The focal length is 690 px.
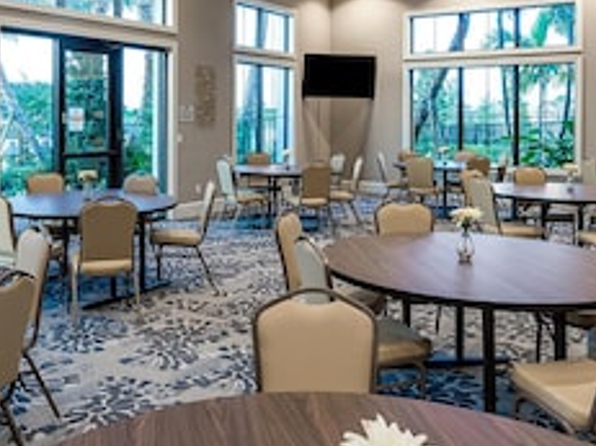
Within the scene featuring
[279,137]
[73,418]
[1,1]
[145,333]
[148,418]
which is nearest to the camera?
[148,418]

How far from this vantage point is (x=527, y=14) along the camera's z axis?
11.5m

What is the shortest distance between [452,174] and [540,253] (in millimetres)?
7922

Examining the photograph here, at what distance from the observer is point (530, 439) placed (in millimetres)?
1805

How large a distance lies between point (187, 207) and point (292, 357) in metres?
7.36

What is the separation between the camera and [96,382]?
4047 millimetres

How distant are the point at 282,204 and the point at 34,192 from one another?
12.5 ft

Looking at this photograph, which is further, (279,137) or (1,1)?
(279,137)

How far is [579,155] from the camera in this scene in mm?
11288

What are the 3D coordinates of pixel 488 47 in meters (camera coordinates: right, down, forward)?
(3.22, -3.06, 11.90)

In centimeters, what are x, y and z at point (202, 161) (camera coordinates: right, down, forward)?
(-142, -93, 989)

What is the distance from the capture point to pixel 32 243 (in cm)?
339

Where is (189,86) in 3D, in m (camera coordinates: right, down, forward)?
(-1.55, -1.95, 9.44)

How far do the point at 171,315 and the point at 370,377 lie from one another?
3112 millimetres

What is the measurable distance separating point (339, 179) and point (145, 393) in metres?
8.44

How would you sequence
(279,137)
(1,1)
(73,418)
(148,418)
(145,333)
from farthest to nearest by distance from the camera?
(279,137) > (1,1) > (145,333) > (73,418) > (148,418)

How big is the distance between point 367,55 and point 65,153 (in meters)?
6.59

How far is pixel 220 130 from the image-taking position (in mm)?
10186

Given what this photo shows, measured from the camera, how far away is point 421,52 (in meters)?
12.5

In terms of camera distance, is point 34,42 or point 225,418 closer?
point 225,418

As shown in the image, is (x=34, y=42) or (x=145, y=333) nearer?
(x=145, y=333)

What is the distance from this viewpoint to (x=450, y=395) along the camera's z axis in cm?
410

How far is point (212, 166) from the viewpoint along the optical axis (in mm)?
10103
